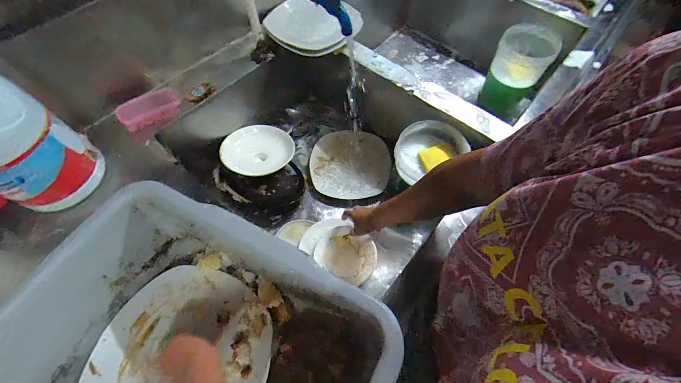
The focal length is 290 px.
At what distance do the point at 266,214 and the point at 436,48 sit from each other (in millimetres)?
1050

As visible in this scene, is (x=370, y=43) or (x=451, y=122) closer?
(x=451, y=122)

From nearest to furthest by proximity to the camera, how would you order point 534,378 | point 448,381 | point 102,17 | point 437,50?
point 534,378 < point 448,381 < point 102,17 < point 437,50

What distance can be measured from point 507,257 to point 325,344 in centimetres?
29.8

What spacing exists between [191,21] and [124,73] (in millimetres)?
228

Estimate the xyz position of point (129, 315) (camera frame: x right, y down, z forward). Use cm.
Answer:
(-32.7, 19.3, 45.0)

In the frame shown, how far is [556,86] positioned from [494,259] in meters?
0.719

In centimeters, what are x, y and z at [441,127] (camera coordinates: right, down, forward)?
(24.3, -15.5, 69.9)

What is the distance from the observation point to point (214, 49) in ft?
2.648

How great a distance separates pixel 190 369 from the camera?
1.084 feet

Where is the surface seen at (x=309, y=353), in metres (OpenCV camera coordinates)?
(-0.044, 0.230, 0.415)

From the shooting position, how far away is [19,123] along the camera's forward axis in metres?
0.435

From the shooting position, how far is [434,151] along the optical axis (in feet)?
2.384

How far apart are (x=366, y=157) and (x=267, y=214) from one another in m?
0.347

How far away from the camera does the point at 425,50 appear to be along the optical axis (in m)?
1.247

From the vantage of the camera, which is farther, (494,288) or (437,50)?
(437,50)

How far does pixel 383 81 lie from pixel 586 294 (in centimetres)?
67.4

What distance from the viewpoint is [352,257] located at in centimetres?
72.2

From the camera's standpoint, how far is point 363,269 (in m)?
0.704

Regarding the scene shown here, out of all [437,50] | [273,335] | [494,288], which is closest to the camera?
[494,288]

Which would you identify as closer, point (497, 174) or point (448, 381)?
point (448, 381)

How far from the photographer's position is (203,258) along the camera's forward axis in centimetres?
47.1

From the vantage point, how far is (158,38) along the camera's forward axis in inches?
29.11
